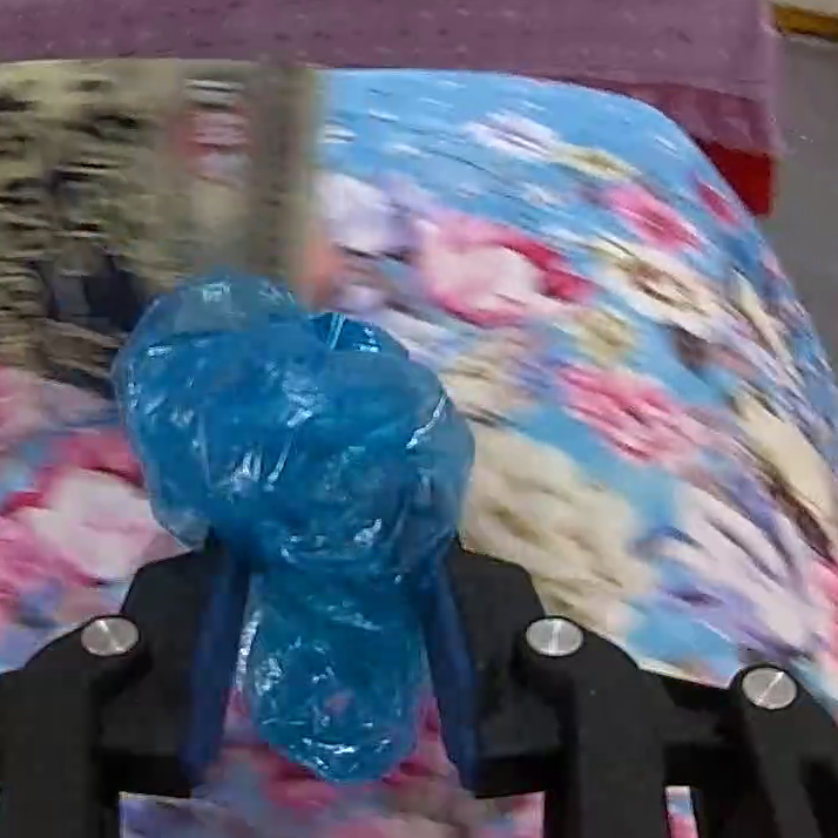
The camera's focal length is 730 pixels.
### For the crinkly blue plastic bag, is its width over 0.02 metres? (Y/N)
Y.

### Compute the depth of the crinkly blue plastic bag in camera coordinates.
About 0.100 metres.

